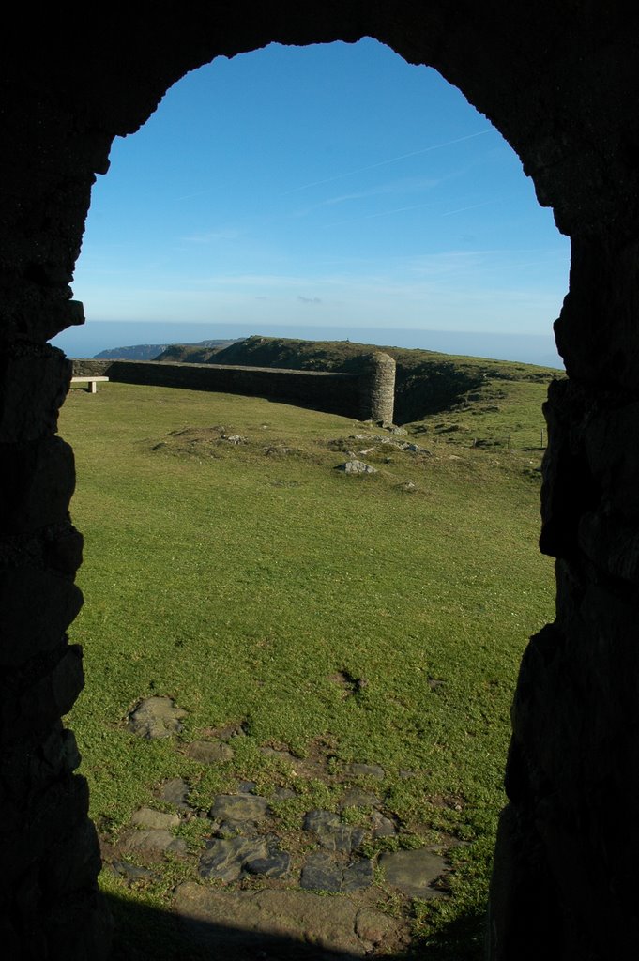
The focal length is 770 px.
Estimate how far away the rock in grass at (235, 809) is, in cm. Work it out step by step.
Endpoints: (211, 807), (267, 807)
Real span ~ 35.3 cm
Apparent span = 267 - 211 = 56 px
Distance = focal length * real span / apparent span = 770 * 35.3 / 56 = 485.4 cm
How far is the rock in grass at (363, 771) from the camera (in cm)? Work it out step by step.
Endpoints: (346, 768), (384, 773)
Real span ~ 26.4 cm
Apparent span = sqrt((384 - 346)**2 + (773 - 768)**2) = 38 px
Distance = focal length * real span / apparent span = 770 * 26.4 / 38 = 534.9 cm
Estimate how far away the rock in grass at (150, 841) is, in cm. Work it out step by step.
Endpoints: (123, 842), (184, 842)
Real span ~ 35.5 cm
Apparent span = 184 - 123 = 61 px
Distance = focal length * real span / apparent span = 770 * 35.5 / 61 = 448.1 cm
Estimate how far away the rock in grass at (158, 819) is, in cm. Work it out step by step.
Endpoints: (131, 817), (180, 820)
Real span ~ 29.4 cm
Apparent span = sqrt((180 - 131)**2 + (820 - 817)**2) = 49 px
Distance = focal length * real span / apparent span = 770 * 29.4 / 49 = 462.0 cm
